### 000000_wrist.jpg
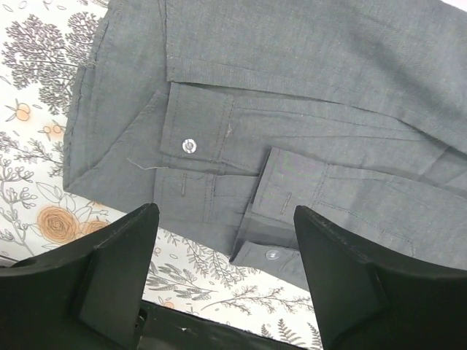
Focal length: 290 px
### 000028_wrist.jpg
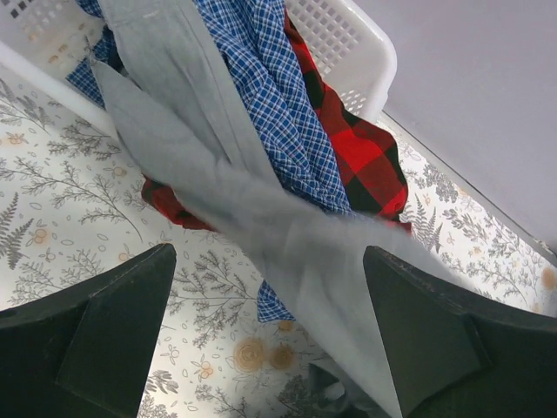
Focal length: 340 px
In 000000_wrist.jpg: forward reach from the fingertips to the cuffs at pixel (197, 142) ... 3.4 inches.
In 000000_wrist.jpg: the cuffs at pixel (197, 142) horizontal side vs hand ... Left.
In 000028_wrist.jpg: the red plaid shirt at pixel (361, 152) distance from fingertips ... 7.2 inches.
